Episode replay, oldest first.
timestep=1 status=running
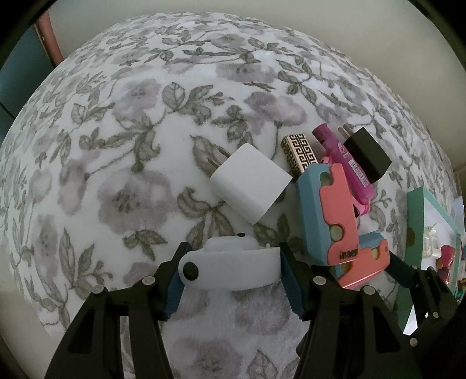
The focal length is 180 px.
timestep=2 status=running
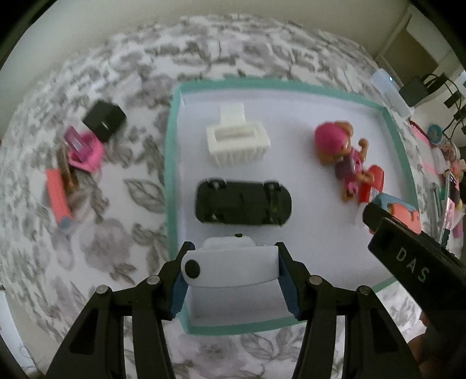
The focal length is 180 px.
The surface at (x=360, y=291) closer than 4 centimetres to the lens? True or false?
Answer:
false
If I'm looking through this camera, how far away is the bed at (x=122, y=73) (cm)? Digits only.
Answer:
19.5
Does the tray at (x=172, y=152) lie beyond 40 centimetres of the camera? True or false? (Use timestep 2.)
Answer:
false
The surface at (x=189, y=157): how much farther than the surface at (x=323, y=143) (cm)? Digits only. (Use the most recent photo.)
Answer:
2.2
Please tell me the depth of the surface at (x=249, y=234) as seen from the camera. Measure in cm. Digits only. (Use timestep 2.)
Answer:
15.7
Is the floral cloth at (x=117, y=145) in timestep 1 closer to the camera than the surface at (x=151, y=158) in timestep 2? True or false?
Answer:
true
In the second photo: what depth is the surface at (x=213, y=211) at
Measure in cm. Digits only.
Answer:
13.3
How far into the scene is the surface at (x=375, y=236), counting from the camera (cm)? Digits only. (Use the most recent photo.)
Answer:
7.6
